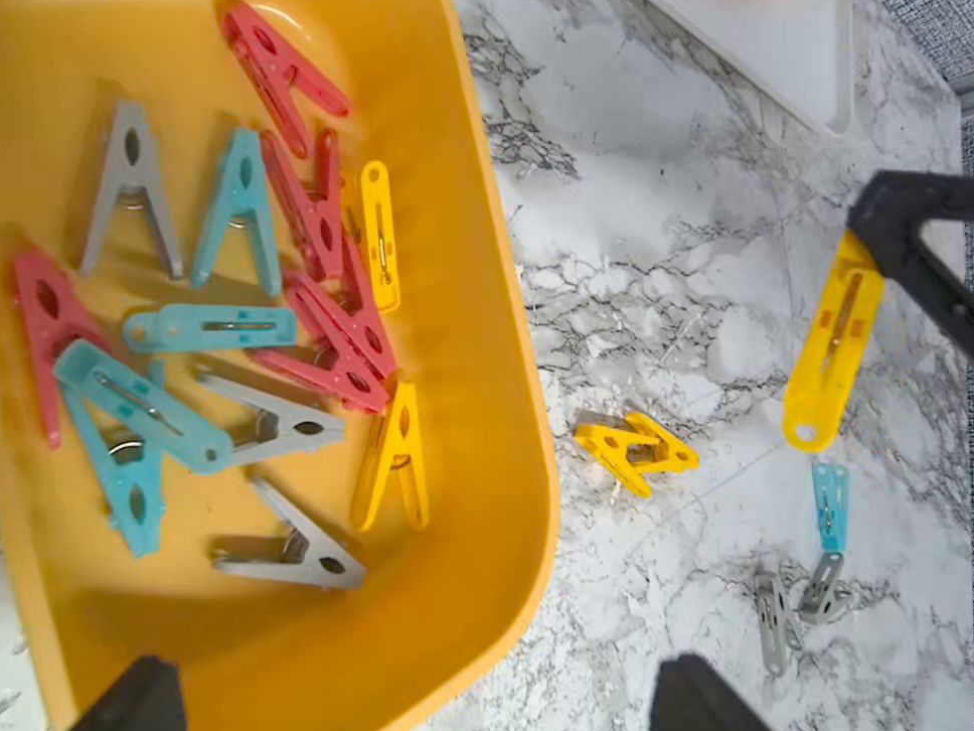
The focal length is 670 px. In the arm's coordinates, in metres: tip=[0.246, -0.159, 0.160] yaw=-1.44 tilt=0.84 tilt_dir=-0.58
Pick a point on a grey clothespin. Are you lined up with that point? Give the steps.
Grey clothespin: pixel (134, 181)
Spot straight below the gripper: (137, 534)
Error right in the image ≈ -0.006 m
Error up in the image ≈ 0.102 m
Image right, in the arm's axes = (cos(yaw), sin(yaw)) = (cos(-1.44), sin(-1.44)) = (0.130, -0.991)
Image up, in the arm's axes = (-sin(yaw), cos(yaw)) = (0.991, 0.130)
Move = error right * image right + error up * image up = -0.006 * (0.130, -0.991) + 0.102 * (0.991, 0.130) = (0.100, 0.019) m
Target = tip + move = (0.246, -0.159) + (0.100, 0.019) = (0.346, -0.140) m
Length of the move = sqrt(0.100^2 + 0.019^2) = 0.102 m
Lined up (within 0.02 m)? 0.102 >= 0.02, so no
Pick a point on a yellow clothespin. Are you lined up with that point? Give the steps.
Yellow clothespin: pixel (395, 446)
Spot straight below the gripper: (137, 534)
Error right in the image ≈ 0.094 m
Error up in the image ≈ 0.021 m
Image right, in the arm's axes = (cos(yaw), sin(yaw)) = (cos(-1.44), sin(-1.44)) = (0.130, -0.991)
Image up, in the arm's axes = (-sin(yaw), cos(yaw)) = (0.991, 0.130)
Move = error right * image right + error up * image up = 0.094 * (0.130, -0.991) + 0.021 * (0.991, 0.130) = (0.033, -0.090) m
Target = tip + move = (0.246, -0.159) + (0.033, -0.090) = (0.279, -0.249) m
Length of the move = sqrt(0.033^2 + (-0.090)^2) = 0.096 m
Lined up (within 0.02 m)? 0.096 >= 0.02, so no
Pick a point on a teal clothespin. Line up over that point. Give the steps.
Teal clothespin: pixel (240, 202)
Spot straight below the gripper: (137, 534)
Error right in the image ≈ 0.029 m
Error up in the image ≈ 0.101 m
Image right, in the arm's axes = (cos(yaw), sin(yaw)) = (cos(-1.44), sin(-1.44)) = (0.130, -0.991)
Image up, in the arm's axes = (-sin(yaw), cos(yaw)) = (0.991, 0.130)
Move = error right * image right + error up * image up = 0.029 * (0.130, -0.991) + 0.101 * (0.991, 0.130) = (0.104, -0.016) m
Target = tip + move = (0.246, -0.159) + (0.104, -0.016) = (0.350, -0.175) m
Length of the move = sqrt(0.104^2 + (-0.016)^2) = 0.105 m
Already lined up (within 0.02 m)? 0.105 >= 0.02, so no
